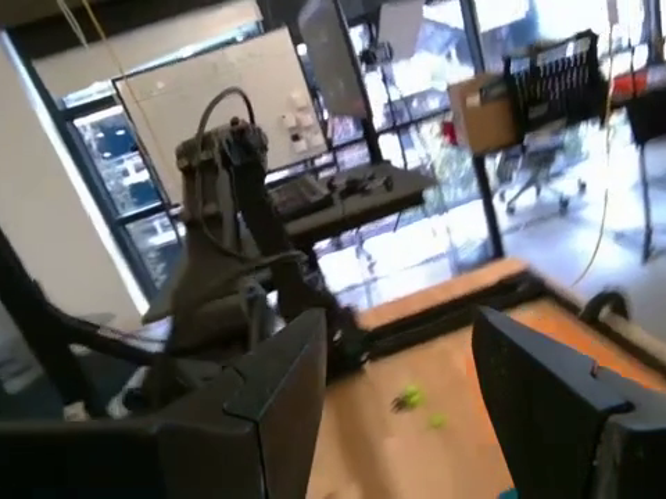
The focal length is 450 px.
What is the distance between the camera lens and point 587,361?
74mm

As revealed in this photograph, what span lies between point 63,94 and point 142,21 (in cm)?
76.9

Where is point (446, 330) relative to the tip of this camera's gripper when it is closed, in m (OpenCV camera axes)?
(0.168, 0.114, 0.616)

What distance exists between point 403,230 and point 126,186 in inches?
87.33

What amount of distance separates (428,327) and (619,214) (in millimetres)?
2744

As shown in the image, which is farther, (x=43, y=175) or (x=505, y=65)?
(x=43, y=175)

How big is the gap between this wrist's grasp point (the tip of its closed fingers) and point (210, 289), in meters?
0.29

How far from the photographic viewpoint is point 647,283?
2.06 meters

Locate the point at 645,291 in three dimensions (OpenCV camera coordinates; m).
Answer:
(1.478, 0.201, 2.011)

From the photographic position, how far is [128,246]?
364.0 cm

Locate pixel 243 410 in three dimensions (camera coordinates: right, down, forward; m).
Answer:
(-0.012, 0.022, 0.061)

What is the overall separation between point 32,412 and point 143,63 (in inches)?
98.39

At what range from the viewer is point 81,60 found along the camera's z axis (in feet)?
10.63

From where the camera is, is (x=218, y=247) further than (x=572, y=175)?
No

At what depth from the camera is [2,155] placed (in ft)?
10.28

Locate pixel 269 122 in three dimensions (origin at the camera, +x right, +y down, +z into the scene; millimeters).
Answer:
(-422, -863, 3094)

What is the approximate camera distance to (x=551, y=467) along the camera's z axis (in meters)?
0.07

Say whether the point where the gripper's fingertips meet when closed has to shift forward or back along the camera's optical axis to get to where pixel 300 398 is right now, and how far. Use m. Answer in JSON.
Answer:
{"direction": "back", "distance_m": 0.030}

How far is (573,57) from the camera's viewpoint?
2047mm

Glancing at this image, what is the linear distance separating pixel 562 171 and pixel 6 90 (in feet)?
13.15

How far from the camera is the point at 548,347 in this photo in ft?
0.26

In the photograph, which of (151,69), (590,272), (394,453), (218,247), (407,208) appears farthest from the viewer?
(151,69)

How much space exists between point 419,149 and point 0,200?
306.4 cm

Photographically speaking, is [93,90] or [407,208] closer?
[407,208]

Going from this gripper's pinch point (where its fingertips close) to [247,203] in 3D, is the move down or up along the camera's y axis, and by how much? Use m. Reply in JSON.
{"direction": "up", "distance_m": 0.076}

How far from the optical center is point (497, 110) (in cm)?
219.5

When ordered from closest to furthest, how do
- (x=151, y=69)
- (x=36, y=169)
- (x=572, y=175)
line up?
(x=151, y=69)
(x=36, y=169)
(x=572, y=175)
